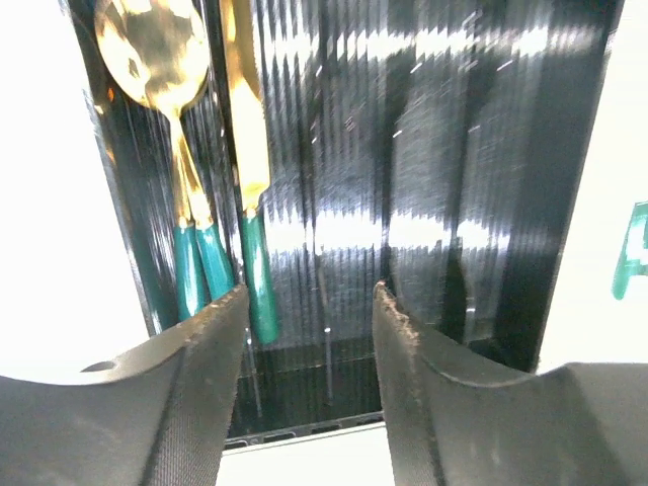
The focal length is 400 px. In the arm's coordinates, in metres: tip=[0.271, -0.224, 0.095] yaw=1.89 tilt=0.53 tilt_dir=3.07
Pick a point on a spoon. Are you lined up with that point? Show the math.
Spoon: pixel (152, 41)
Going straight down, the gripper lands at: (282, 223)
Error right in the image ≈ -0.051 m
Error up in the image ≈ 0.087 m
Image right, in the arm's axes = (cos(yaw), sin(yaw)) = (cos(1.89), sin(1.89)) = (-0.314, 0.949)
Image up, in the arm's axes = (-sin(yaw), cos(yaw)) = (-0.949, -0.314)
Move = error right × image right + error up × image up = -0.051 × (-0.314, 0.949) + 0.087 × (-0.949, -0.314) = (-0.067, -0.076) m
New position = tip + move = (0.271, -0.224) + (-0.067, -0.076) = (0.204, -0.300) m
Distance to move = √((-0.067)² + (-0.076)²) = 0.101 m
Lined up (within 0.02 m)? 0.101 ≥ 0.02, so no
